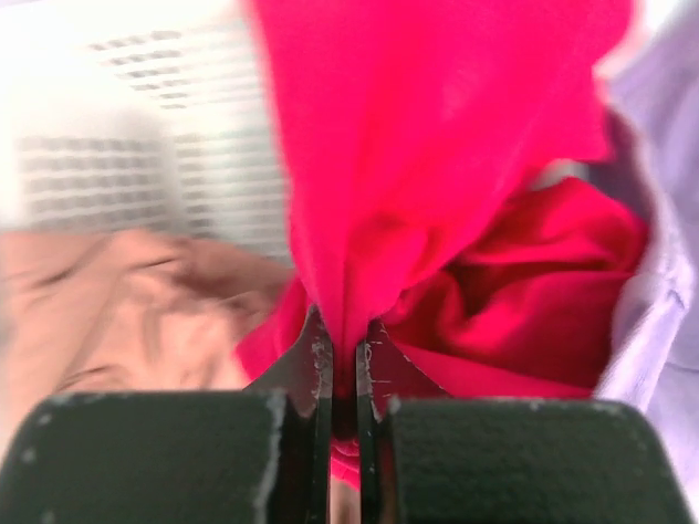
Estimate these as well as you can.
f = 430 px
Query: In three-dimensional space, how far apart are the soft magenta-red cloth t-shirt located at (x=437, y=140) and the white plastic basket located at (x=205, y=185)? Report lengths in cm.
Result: around 18.3 centimetres
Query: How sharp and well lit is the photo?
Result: It is brightly lit, but much of it is blurry.
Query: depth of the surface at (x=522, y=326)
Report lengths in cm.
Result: around 17.3 centimetres
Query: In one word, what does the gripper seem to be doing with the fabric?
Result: Grasping
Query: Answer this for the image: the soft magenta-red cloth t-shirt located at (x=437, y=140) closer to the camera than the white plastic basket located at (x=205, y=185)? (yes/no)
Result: yes
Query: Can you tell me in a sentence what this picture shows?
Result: A dark two-fingered gripper is pinching a bright red cloth, with a lavender cloth, a tan cloth and a white slotted basket around it.
